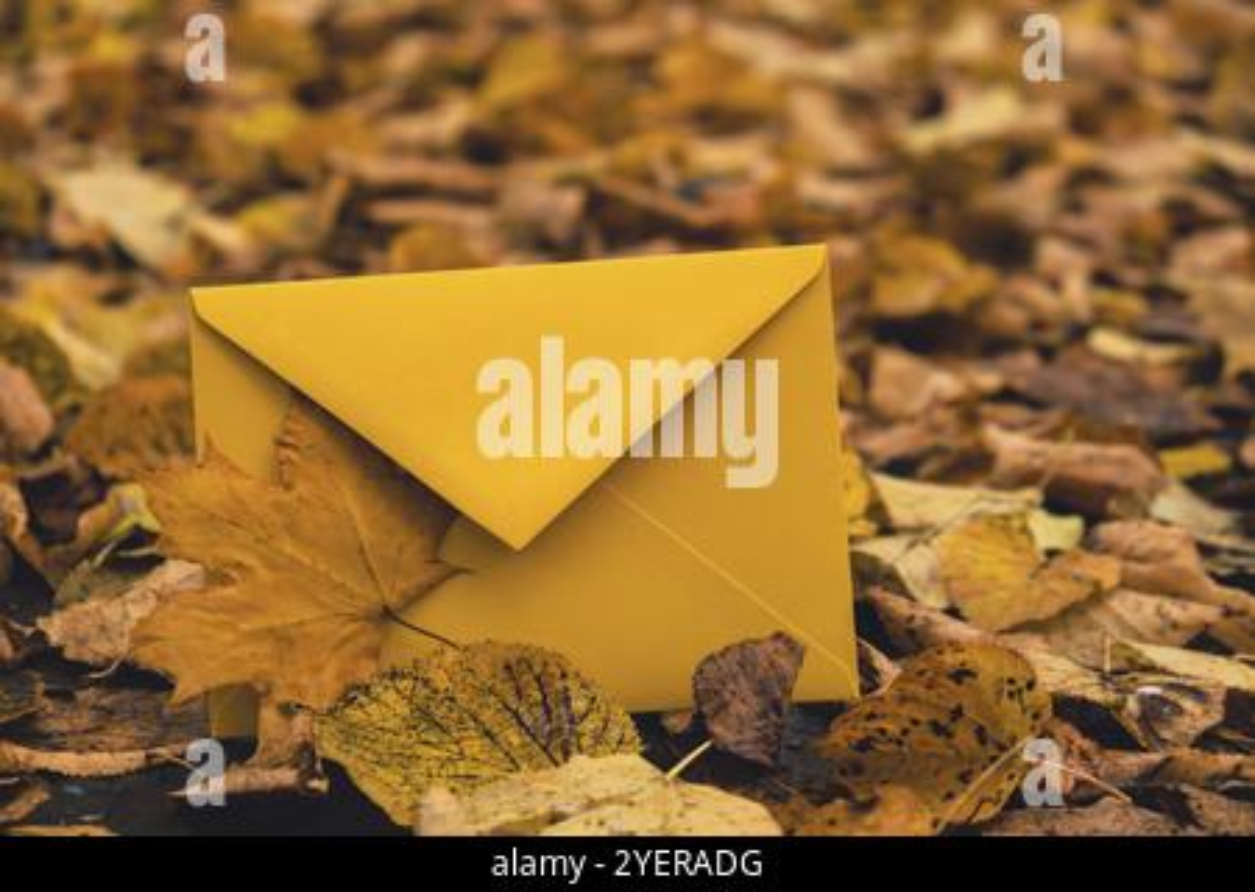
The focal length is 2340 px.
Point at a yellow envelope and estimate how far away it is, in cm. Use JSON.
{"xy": [573, 514], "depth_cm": 58.0}
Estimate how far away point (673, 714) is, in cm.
58.9
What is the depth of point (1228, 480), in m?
0.769
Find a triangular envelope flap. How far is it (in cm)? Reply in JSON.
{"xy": [489, 319], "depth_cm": 57.3}
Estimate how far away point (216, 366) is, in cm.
57.6
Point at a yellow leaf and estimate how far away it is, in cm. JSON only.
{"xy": [469, 723], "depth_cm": 54.5}
